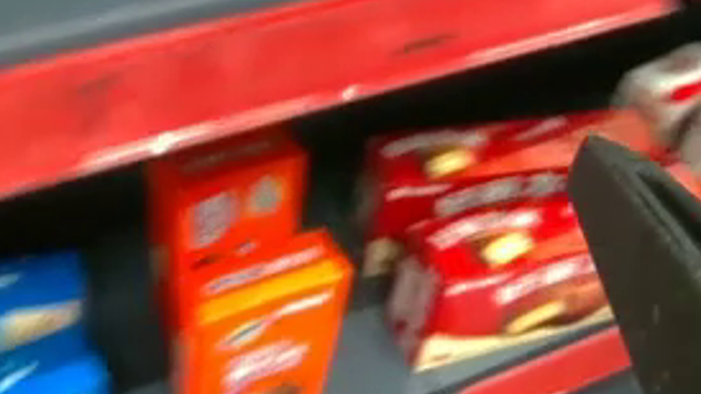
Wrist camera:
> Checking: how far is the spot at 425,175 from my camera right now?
Around 0.683 meters
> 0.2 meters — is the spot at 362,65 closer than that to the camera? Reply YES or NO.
NO
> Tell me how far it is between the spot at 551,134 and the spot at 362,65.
Around 0.440 meters
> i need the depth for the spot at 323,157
Around 0.780 meters
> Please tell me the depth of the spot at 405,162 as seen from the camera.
Around 0.687 meters
